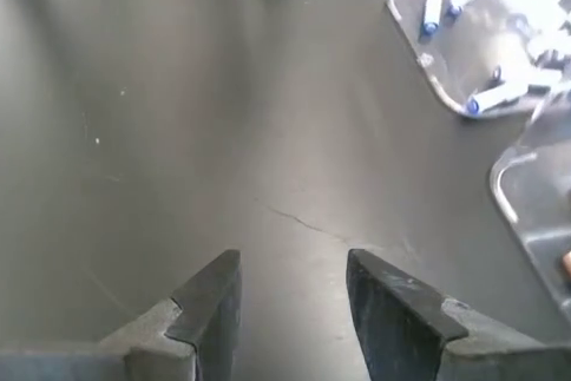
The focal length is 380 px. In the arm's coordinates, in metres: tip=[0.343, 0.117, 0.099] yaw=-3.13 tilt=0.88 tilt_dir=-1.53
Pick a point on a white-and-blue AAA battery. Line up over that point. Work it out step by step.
White-and-blue AAA battery: pixel (433, 18)
Spot straight below the gripper: (278, 335)
Gap right in the picture ≈ 0.131 m
Gap up in the picture ≈ 0.241 m
Picture right, in the arm's axes = (cos(yaw), sin(yaw)) = (cos(-3.13), sin(-3.13)) = (-1.000, -0.012)
Picture up, in the arm's axes = (-sin(yaw), cos(yaw)) = (0.012, -1.000)
Move = gap right × picture right + gap up × picture up = 0.131 × (-1.000, -0.012) + 0.241 × (0.012, -1.000) = (-0.128, -0.243) m
New position = tip + move = (0.343, 0.117) + (-0.128, -0.243) = (0.215, -0.126) m
Distance to move = √((-0.128)² + (-0.243)²) = 0.275 m
Lined up to begin with (within 0.02 m)? 0.275 ≥ 0.02, so no
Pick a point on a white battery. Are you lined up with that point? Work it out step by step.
White battery: pixel (504, 93)
Spot straight below the gripper: (278, 335)
Gap right in the picture ≈ 0.162 m
Gap up in the picture ≈ 0.159 m
Picture right, in the arm's axes = (cos(yaw), sin(yaw)) = (cos(-3.13), sin(-3.13)) = (-1.000, -0.012)
Picture up, in the arm's axes = (-sin(yaw), cos(yaw)) = (0.012, -1.000)
Move = gap right × picture right + gap up × picture up = 0.162 × (-1.000, -0.012) + 0.159 × (0.012, -1.000) = (-0.160, -0.161) m
New position = tip + move = (0.343, 0.117) + (-0.160, -0.161) = (0.183, -0.044) m
Distance to move = √((-0.160)² + (-0.161)²) = 0.227 m
Lined up (within 0.02 m)? 0.227 ≥ 0.02, so no
